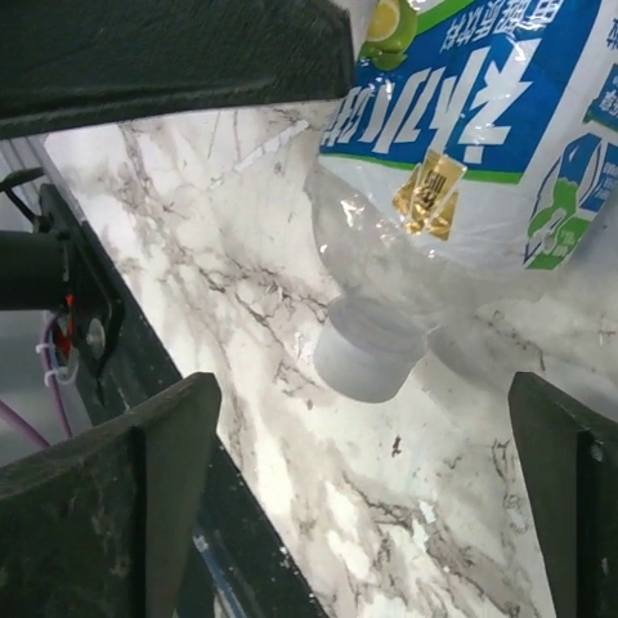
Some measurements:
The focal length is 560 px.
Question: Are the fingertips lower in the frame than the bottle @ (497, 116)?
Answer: Yes.

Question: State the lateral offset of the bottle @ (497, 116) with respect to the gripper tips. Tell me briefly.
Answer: Looks like 0.028 m to the right.

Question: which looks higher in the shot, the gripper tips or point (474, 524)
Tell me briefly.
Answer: In the shot, the gripper tips appear higher than point (474, 524).

